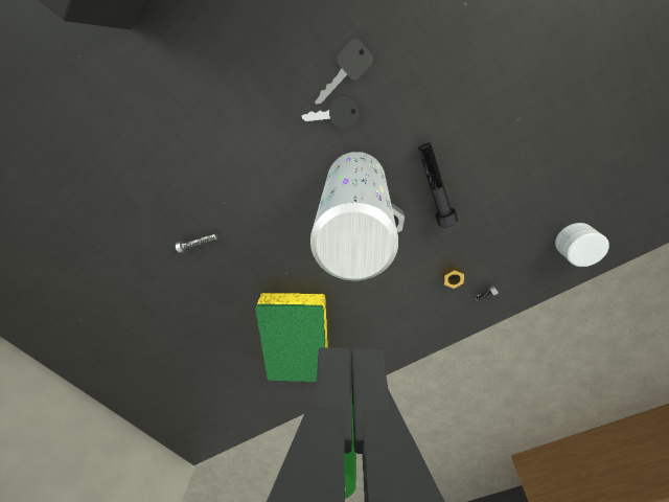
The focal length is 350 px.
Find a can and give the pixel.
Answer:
(354, 220)

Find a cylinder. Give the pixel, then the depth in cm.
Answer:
(581, 245), 31.5 cm

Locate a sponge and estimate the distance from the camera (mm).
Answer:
[292, 334], 385 mm

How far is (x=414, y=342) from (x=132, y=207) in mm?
342

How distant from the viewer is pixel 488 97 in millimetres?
285

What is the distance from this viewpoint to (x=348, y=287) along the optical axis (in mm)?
382

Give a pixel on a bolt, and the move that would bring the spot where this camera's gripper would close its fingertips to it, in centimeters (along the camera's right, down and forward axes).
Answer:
(437, 187), offset (8.5, -9.3, 18.4)

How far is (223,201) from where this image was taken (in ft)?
1.13

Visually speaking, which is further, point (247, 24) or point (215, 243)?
point (215, 243)

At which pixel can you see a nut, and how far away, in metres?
(453, 281), 0.365 metres

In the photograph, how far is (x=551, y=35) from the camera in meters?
0.26

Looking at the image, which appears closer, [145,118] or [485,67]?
[485,67]

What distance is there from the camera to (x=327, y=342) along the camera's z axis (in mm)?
423

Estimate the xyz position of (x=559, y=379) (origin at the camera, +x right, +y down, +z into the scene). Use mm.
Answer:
(975, 554, 1511)

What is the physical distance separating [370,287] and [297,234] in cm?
9.8

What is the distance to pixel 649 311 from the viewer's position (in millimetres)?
1317

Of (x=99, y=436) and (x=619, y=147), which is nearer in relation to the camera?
(x=619, y=147)

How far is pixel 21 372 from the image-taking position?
46.5 centimetres

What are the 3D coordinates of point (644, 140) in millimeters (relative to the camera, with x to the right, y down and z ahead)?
(260, -92, 293)

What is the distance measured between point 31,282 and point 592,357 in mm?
1799

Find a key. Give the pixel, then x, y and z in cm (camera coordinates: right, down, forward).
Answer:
[349, 65], at (1.2, -14.7, 27.7)

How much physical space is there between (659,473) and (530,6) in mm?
1940

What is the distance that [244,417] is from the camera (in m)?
0.50
